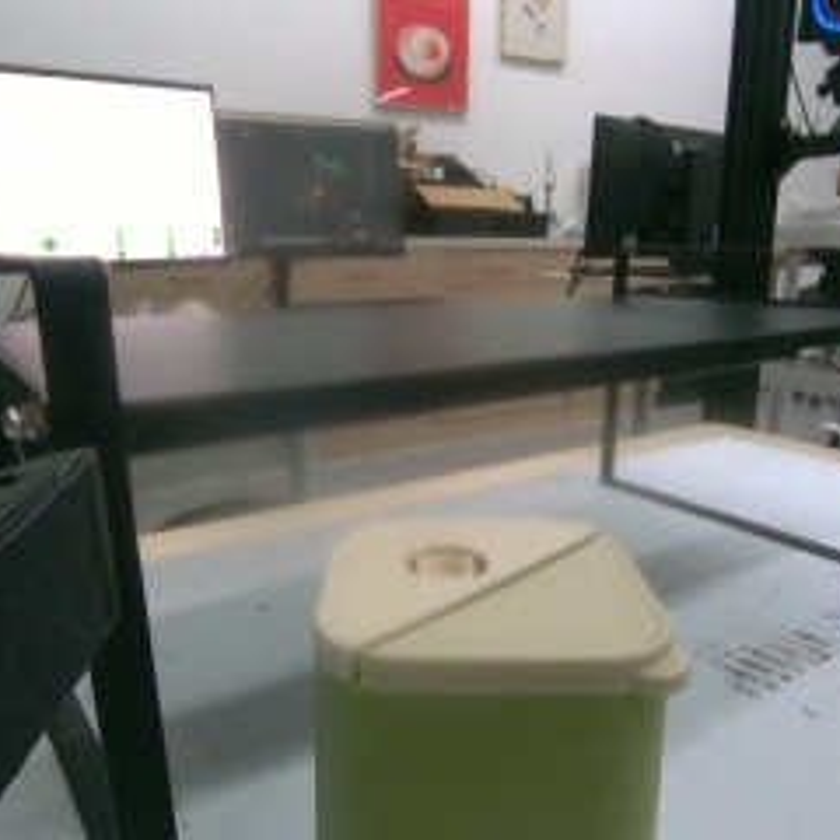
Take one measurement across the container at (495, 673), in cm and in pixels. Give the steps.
True size ≈ 5.8 cm
Edge pixels: (316, 679), (684, 679)
Size in the image = 684 - 316 = 368 px
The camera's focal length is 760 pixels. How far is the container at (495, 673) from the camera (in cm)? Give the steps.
Depth = focal length * true size / size in the image = 760 * 5.8 / 368 = 12.0 cm
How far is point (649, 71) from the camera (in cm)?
378.3
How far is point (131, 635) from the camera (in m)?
0.179
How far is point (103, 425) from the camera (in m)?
0.166
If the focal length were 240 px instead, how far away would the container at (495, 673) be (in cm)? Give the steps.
Depth = focal length * true size / size in the image = 240 * 5.8 / 368 = 3.8 cm
